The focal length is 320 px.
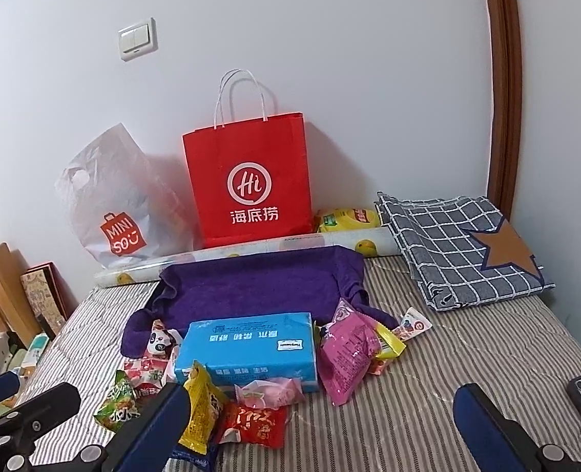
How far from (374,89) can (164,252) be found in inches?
21.79

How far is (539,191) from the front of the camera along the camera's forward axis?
521mm

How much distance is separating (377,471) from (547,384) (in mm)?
242

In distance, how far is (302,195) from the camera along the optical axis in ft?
1.962

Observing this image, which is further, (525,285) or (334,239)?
(334,239)

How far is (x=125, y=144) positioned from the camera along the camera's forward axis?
54.5 centimetres

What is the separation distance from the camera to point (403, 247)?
53.5cm

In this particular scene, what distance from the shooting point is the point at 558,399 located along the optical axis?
230mm

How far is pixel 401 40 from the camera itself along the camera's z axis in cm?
55.6

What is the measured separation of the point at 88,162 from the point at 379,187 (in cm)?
61.6

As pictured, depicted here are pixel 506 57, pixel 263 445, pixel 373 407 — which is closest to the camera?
pixel 263 445

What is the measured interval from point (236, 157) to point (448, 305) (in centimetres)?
44.1

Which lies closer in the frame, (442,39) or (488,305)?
(488,305)

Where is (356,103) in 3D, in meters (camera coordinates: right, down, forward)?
(0.132, -0.290, 0.625)

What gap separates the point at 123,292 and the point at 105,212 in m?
0.170

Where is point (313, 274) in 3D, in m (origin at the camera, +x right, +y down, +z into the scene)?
(0.039, 0.067, 0.542)

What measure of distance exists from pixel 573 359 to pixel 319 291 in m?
0.407

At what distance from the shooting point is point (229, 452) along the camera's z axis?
0.255 metres

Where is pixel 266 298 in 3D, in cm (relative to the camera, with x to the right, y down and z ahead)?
(-3.9, 9.9, 49.6)

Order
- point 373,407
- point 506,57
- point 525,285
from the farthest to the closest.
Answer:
point 506,57
point 525,285
point 373,407

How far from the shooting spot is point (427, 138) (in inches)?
25.62

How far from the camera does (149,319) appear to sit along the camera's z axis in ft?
1.475

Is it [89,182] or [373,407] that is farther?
[89,182]
